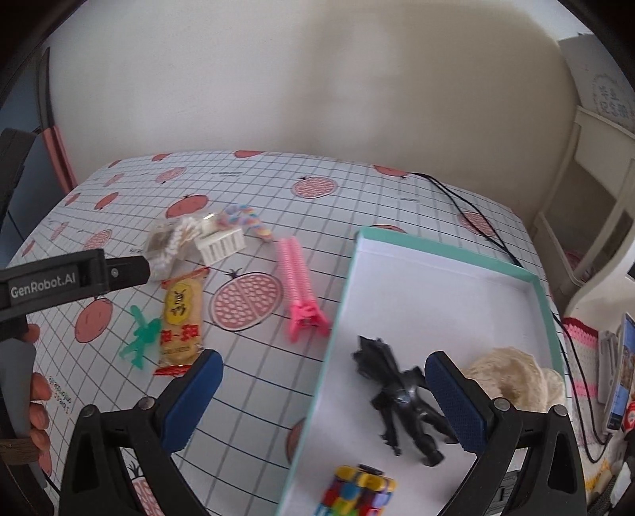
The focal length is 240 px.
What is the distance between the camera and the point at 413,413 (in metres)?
0.135

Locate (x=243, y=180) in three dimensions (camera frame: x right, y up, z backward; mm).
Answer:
(-129, 166, -370)

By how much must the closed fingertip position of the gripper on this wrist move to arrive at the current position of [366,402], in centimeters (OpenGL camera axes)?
(3.2, -5.3, -3.2)

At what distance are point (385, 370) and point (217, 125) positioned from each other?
0.633 meters

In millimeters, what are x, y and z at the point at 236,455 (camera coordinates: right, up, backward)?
(-60, -124, -133)

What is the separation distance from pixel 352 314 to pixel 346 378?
0.058 m

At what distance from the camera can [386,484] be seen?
95 millimetres

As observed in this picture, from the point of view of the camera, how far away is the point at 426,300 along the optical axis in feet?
0.722

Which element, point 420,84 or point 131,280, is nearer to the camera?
point 131,280

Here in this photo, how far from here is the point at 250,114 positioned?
0.448m

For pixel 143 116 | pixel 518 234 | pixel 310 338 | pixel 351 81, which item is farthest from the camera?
pixel 143 116

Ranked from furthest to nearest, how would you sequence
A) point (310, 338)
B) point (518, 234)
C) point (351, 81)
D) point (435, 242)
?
1. point (351, 81)
2. point (518, 234)
3. point (435, 242)
4. point (310, 338)

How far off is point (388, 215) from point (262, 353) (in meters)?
0.236

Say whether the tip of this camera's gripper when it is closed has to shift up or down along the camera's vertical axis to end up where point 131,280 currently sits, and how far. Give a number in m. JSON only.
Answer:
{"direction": "up", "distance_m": 0.036}

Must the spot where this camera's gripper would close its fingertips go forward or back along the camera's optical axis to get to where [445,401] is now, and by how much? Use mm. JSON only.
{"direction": "back", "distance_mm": 49}

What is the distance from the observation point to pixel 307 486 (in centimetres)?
12.1

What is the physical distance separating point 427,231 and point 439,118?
264 millimetres

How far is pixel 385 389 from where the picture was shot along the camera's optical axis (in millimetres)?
143

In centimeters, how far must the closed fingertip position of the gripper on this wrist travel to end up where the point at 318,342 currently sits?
6.8

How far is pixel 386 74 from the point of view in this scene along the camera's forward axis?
1.044ft

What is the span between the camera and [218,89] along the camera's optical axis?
1.338 feet

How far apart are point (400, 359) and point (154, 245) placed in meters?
0.263

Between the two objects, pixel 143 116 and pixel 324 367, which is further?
pixel 143 116

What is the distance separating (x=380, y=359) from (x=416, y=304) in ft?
0.276

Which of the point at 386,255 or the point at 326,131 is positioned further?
the point at 326,131

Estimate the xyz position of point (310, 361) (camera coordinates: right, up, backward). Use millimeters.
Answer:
(-8, -64, -185)

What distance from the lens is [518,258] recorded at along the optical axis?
0.272 m
